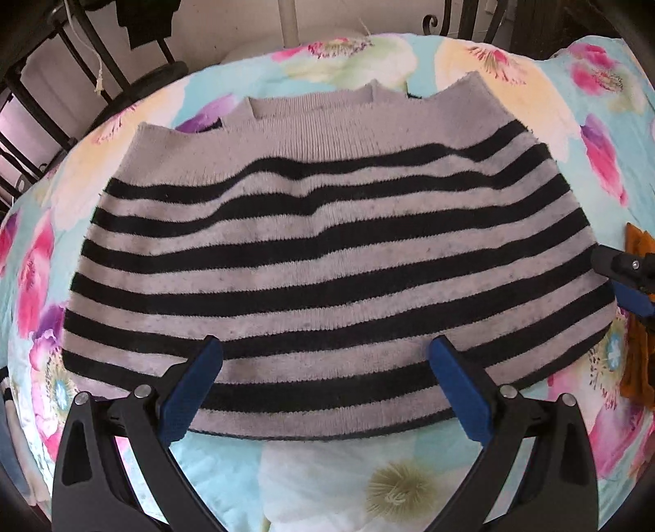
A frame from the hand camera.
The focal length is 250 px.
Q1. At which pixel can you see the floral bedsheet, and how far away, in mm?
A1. column 311, row 471, 108 mm

